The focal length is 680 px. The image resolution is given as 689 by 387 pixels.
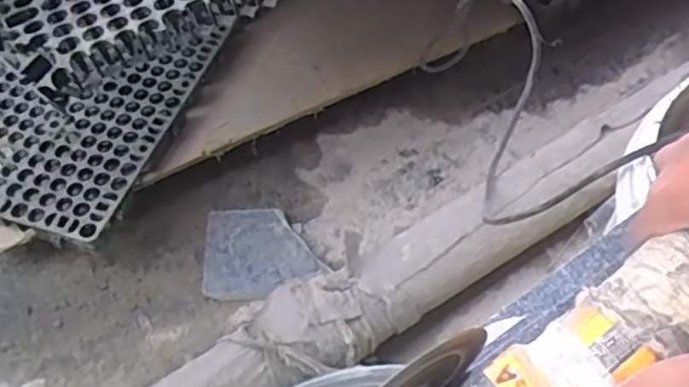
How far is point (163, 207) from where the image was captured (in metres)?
0.850

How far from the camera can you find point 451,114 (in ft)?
3.085

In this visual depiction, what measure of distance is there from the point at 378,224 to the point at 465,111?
0.711ft

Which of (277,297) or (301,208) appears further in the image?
(301,208)

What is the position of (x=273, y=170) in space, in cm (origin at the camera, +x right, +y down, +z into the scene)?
(-9.2, -2.9, 88.3)

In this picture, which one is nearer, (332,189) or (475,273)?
(475,273)

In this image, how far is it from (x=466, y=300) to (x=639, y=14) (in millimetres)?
542

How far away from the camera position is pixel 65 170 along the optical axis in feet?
2.697

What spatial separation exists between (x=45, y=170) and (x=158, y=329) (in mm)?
237

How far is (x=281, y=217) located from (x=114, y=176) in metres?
0.204

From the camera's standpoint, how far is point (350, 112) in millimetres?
920

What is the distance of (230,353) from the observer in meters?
0.677

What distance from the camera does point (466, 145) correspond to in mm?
920

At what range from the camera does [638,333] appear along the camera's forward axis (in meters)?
0.326

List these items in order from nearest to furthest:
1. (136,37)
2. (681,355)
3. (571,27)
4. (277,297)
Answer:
1. (681,355)
2. (136,37)
3. (277,297)
4. (571,27)

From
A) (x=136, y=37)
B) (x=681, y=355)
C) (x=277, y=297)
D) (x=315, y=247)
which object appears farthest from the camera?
(x=315, y=247)

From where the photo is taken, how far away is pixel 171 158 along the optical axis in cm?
84.0

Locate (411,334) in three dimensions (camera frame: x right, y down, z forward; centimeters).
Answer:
(7.5, 15.9, 76.8)

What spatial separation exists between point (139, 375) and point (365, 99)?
449 millimetres

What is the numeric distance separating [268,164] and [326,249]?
0.454 feet

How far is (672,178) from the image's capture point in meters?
0.350

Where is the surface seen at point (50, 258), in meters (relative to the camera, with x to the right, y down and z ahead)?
(-0.360, 0.080, 0.837)

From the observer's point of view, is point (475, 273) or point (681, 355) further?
point (475, 273)
